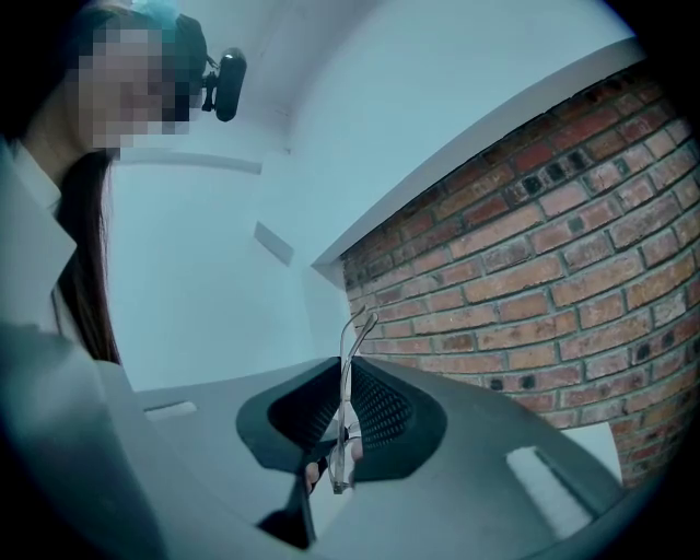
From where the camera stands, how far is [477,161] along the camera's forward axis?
313mm

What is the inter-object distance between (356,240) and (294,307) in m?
0.399

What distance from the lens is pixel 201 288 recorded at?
1.747 ft

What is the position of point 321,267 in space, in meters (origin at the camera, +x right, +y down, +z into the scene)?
(-0.137, -0.047, 0.736)

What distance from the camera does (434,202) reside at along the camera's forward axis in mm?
419

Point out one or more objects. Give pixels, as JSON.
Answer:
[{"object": "glasses", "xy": [347, 377]}]

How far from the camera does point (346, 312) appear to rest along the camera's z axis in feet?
2.395

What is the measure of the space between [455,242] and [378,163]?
28.5 cm

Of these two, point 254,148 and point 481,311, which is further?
point 254,148

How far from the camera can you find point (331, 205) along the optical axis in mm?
540

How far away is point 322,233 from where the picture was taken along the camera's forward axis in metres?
0.598

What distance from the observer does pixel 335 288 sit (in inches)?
29.19

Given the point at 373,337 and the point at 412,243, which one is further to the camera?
the point at 373,337

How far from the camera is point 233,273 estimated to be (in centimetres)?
61.5

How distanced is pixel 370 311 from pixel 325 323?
0.199 metres

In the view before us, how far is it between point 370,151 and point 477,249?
38.4 centimetres

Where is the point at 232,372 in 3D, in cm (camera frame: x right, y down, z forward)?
(-46.0, 36.7, 50.6)

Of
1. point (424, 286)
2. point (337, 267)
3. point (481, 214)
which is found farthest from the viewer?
point (337, 267)
